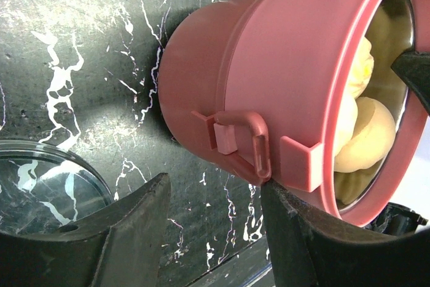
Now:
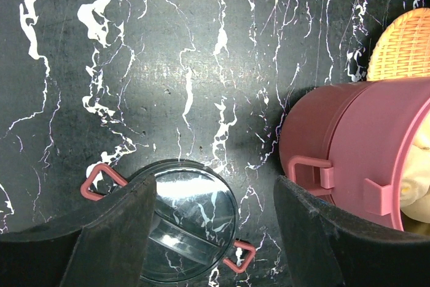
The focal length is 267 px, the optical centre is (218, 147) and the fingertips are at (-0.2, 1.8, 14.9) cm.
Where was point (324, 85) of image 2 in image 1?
[210, 3]
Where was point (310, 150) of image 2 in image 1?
[200, 98]
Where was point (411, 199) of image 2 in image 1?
[336, 151]
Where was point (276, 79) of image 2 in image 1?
out of view
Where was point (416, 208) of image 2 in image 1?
[339, 158]
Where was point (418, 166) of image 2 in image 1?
[343, 107]
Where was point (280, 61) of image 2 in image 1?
out of view
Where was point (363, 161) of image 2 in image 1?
[277, 109]
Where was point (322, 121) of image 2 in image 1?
[213, 53]
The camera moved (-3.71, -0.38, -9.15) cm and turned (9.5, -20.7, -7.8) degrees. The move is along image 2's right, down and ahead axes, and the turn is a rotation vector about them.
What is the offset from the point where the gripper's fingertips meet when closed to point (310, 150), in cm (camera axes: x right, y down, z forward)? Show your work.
Match in image 1: (200, 98)
Lens distortion: small
Corrected for the turn = (200, 98) rotated by (-9.5, 20.7, 7.8) degrees = (302, 147)
Shift in x = 302 - 310 = -8 px, too small to triangulate
Depth ≈ 25.1 cm
Right of the camera = (x - centre x) * depth / focal length = (310 - 218) * 25.1 / 267 = 8.6 cm
Down from the camera = (y - centre y) * depth / focal length = (150 - 147) * 25.1 / 267 = 0.3 cm
From the fingertips = (right, down, depth) - fingertips = (8.6, 0.3, 25.1) - (-0.2, 1.8, 14.9) = (8.8, -1.5, 10.2) cm
If I closed now, would that point be between the fingertips? no
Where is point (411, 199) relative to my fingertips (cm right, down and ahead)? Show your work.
Match in image 1: (336, 151)
Lens distortion: small
Corrected for the turn = (336, 151) rotated by (-9.5, 20.7, 7.8) degrees = (480, 233)
Shift in x = 480 - 411 = 69 px
Pixels from centre = 480 - 218 = 262 px
Depth = (focal length * move right - pixels from centre * move ahead) / shift = (267 * (-3.71) - 262 * (-9.15)) / 69 = (-990.57 - (-2397.3)) / 69 = 1406.73 / 69 = 20.4 cm
Right of the camera ≈ 15.1 cm
Down from the camera ≈ 4.1 cm
From the fingertips = (right, down, depth) - fingertips = (15.1, 4.1, 20.4) - (-0.2, 1.8, 14.9) = (15.3, 2.3, 5.5) cm
If I closed now, would that point be between the fingertips? no
